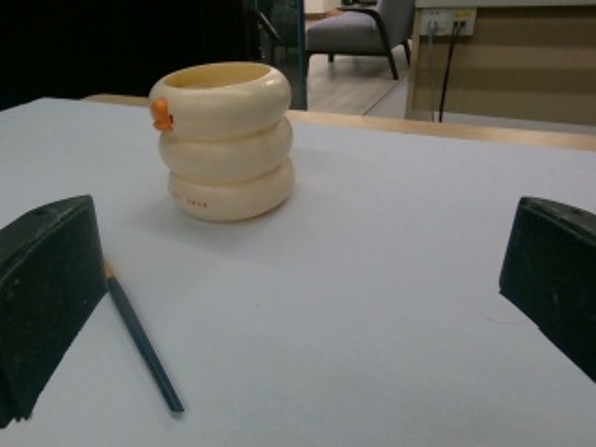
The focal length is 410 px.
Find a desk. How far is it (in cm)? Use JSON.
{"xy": [405, 259], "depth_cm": 24.9}
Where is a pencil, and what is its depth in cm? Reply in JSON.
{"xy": [142, 343], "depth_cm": 20.3}
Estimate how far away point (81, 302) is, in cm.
8.1
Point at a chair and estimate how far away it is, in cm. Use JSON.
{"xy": [362, 32], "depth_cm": 296.8}
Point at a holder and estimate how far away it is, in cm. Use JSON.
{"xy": [224, 140], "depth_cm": 27.0}
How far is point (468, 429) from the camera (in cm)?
16.1
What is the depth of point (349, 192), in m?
0.329
